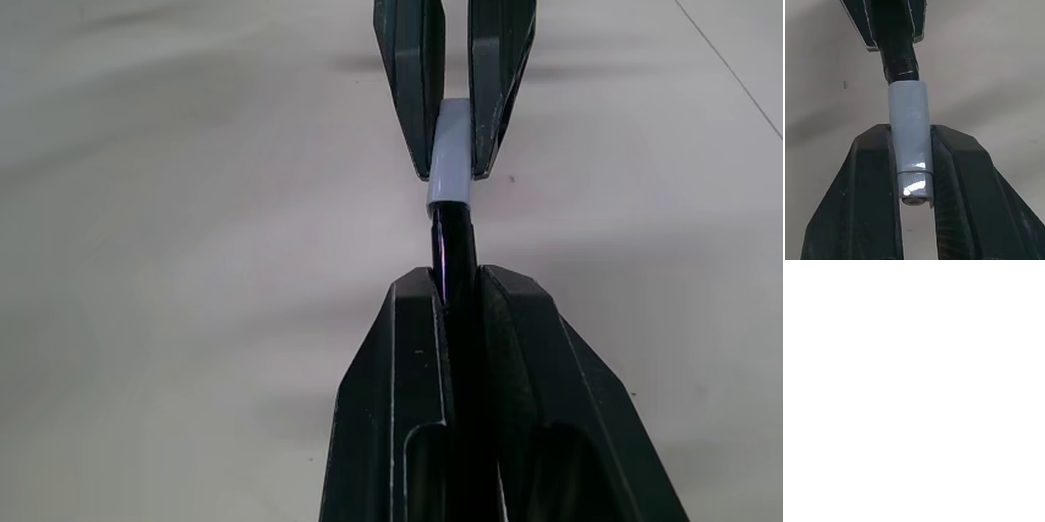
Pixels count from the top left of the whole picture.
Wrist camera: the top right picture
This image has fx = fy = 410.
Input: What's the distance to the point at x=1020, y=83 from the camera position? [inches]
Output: 7.3
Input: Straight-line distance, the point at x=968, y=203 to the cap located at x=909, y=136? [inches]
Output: 1.1
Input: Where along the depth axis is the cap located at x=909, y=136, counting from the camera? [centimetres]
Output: 9.2
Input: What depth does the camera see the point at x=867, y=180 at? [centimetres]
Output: 7.3
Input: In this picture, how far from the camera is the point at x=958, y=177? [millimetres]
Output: 75
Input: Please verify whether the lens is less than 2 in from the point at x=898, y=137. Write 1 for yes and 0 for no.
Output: 0
